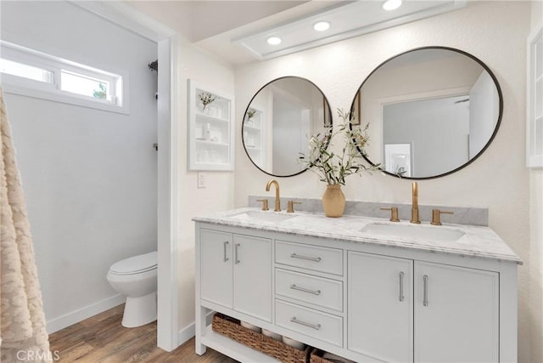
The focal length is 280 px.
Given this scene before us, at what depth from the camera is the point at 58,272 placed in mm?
2166

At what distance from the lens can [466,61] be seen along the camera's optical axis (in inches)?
62.5

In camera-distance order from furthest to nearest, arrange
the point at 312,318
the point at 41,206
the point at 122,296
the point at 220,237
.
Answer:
the point at 122,296, the point at 41,206, the point at 220,237, the point at 312,318

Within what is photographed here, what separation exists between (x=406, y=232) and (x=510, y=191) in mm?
573

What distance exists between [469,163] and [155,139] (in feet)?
8.80

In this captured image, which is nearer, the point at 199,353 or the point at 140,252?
the point at 199,353

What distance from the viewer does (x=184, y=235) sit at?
6.61 feet

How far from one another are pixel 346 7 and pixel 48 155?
7.63ft

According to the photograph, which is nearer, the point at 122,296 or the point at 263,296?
the point at 263,296

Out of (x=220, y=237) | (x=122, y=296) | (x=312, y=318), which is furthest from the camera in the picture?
(x=122, y=296)

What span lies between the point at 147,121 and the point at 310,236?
219 cm

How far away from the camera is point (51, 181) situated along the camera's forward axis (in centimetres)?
212

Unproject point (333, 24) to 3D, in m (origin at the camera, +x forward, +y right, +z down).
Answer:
(1.77, 0.39, -1.00)

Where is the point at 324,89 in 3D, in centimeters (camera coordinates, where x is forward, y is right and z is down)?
(203, 39, -67)

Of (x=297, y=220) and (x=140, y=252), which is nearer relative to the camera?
(x=297, y=220)

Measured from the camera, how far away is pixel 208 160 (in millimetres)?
2236

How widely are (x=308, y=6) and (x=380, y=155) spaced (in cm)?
102

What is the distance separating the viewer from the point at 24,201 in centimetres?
40

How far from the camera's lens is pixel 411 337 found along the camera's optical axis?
1193mm

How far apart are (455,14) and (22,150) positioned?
2.96 metres

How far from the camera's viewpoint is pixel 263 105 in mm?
2320

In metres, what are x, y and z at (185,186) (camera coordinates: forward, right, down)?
(2.01, -0.62, 0.04)

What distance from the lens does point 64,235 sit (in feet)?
7.24
